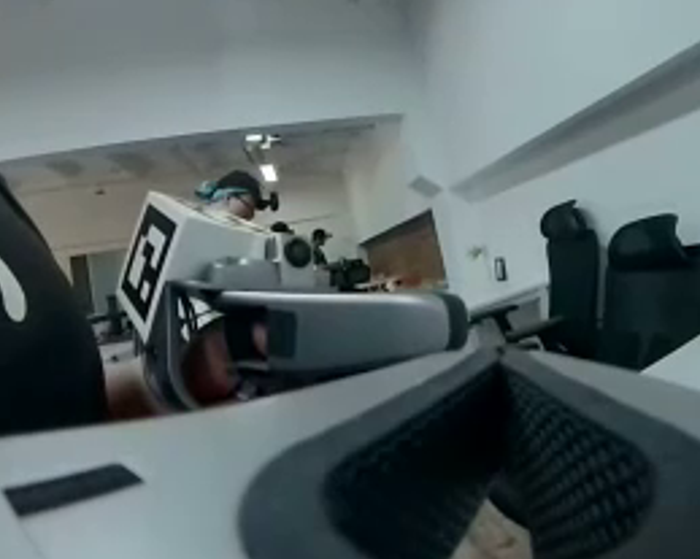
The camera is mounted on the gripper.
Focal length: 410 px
<question>distance from the point at column 306, row 209 to the point at column 406, row 6? I need it in metres. Reply in plain English.</question>
<answer>It's about 2.54 meters.</answer>
<question>What depth would a depth sensor at the camera report for the point at column 306, row 209? I need it in metres. Reply in plain English.</question>
<answer>4.79 meters, roughly.</answer>
<question>Seen from the camera, which is farther off, the point at column 398, row 66 or the point at column 185, row 387? Reply in plain English.</question>
<answer>The point at column 398, row 66 is the farther one.</answer>
